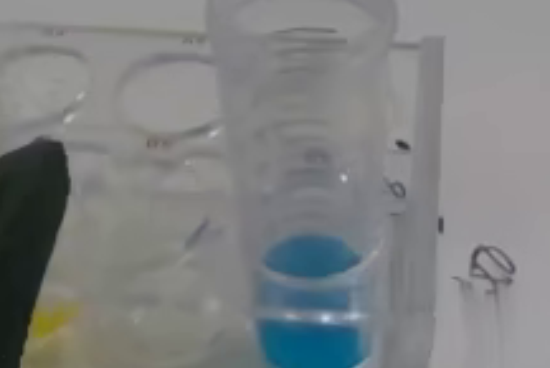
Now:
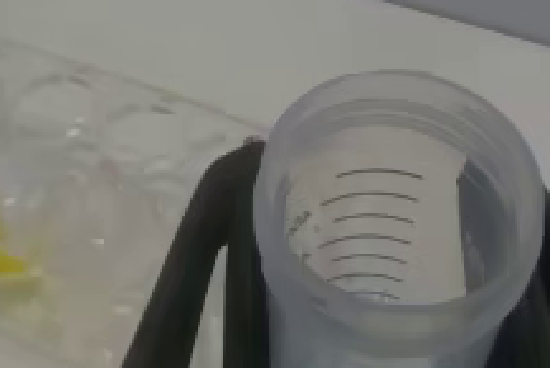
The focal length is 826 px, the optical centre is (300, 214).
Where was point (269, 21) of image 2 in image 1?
out of view
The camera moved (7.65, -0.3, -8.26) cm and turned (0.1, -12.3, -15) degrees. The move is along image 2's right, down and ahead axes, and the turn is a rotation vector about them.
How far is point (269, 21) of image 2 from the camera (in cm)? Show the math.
In image 1: out of view, so can't triangulate
Estimated depth ~ 43.7 cm
